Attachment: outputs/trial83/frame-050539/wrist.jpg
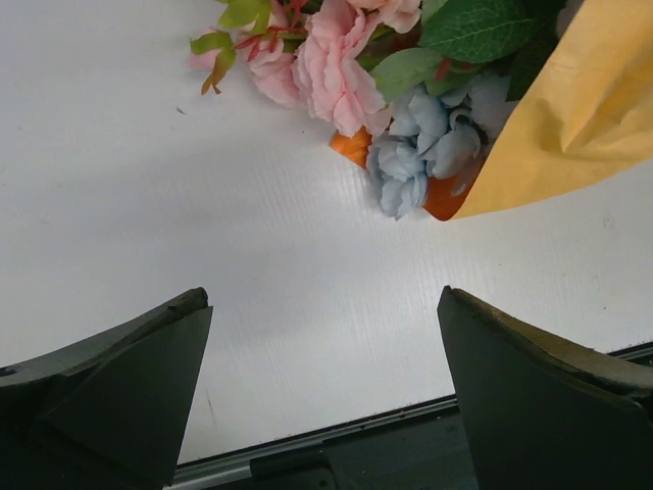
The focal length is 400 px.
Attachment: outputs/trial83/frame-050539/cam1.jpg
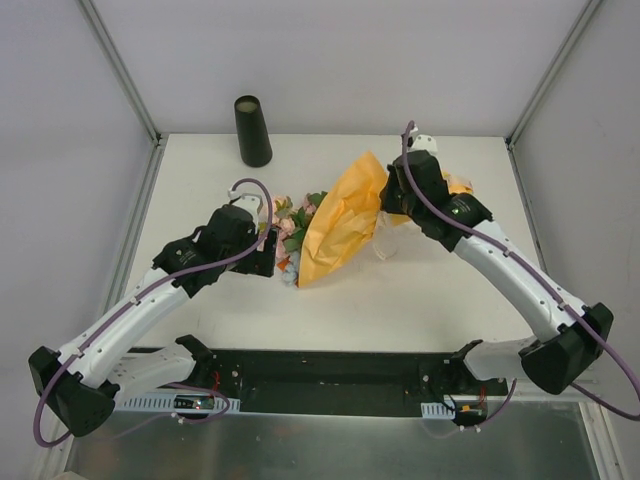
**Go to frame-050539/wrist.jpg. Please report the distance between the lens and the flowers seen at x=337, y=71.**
0.216 metres

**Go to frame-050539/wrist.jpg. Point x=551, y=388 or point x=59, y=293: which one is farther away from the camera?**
point x=59, y=293

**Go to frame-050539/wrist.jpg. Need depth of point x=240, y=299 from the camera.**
0.313 metres

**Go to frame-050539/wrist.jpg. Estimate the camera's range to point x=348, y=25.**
0.207 metres

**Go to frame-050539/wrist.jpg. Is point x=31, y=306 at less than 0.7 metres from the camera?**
yes

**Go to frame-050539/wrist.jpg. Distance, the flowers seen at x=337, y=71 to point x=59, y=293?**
0.261 metres

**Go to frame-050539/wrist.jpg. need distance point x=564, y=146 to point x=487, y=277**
0.149 metres

